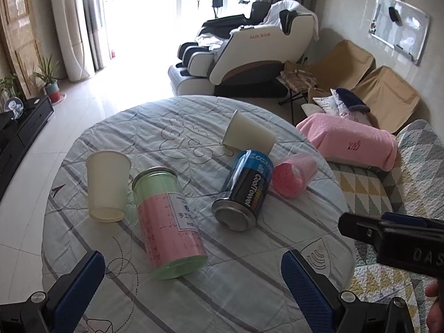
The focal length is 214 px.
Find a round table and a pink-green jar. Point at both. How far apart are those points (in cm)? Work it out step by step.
Round table: pixel (231, 294), depth ~ 24.4 cm
Pink-green jar: pixel (167, 222), depth ~ 23.5 cm
Difference across the image ~ 12.4 cm
Depth difference = 24.4 - 23.5 = 0.9 cm
Total distance = sqrt(difference across the image**2 + depth difference**2) = sqrt(12.4**2 + 0.9**2) = 12.4 cm
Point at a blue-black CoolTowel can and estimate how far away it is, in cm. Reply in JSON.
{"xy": [243, 191], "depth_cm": 26.6}
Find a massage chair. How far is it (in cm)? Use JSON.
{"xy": [248, 56], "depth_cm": 144.6}
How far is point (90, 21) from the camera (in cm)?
173.9
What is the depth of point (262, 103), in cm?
185.4
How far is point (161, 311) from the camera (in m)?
0.230
